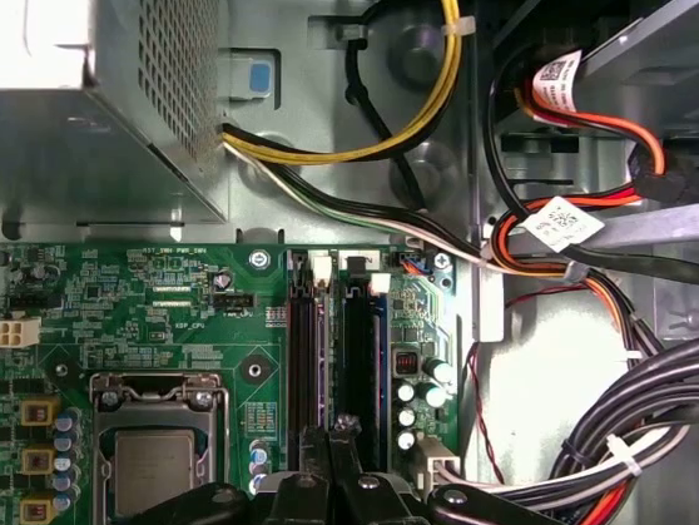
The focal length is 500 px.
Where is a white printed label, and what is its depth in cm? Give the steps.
Pixel: (561, 223)
Edge pixels: (541, 209), (582, 239)
Size in pixels = √((582 − 541)² + (239 − 209)²) = 51 px
Physical size ≈ 1.3 cm
Distance from the camera = focal length × physical size / size in pixels = 500 × 1.3 / 51 = 12.7 cm
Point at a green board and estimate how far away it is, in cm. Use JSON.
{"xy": [132, 310], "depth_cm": 19.5}
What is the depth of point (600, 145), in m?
0.209
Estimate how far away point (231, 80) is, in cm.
20.9
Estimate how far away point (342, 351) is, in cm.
18.9
